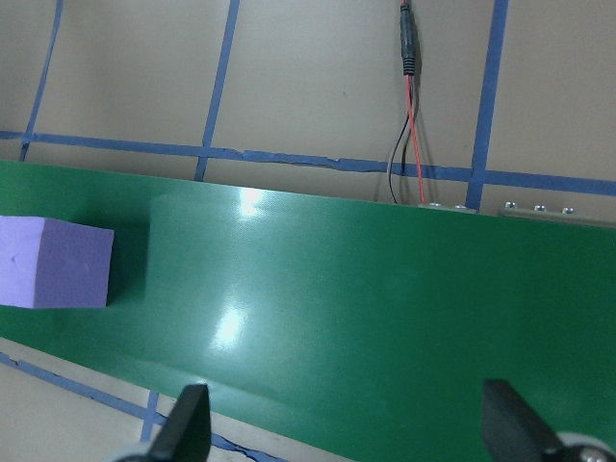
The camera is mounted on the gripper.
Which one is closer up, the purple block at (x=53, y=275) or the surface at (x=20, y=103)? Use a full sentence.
Weighing the purple block at (x=53, y=275) against the surface at (x=20, y=103) for camera distance, the nearer is the purple block at (x=53, y=275).
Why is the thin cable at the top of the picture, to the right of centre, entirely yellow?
The cable is not yellow; its visible wires are red and dark or greyish.
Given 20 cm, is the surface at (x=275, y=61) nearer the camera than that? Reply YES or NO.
NO
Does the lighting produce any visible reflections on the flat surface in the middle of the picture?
Yes, bright whitish patches of reflected light are visible on the surface.
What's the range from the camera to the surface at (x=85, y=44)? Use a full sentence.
The surface at (x=85, y=44) has a depth from the camera of 49.7 cm.
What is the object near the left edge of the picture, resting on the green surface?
It is a purple block with flat, box-like sides.
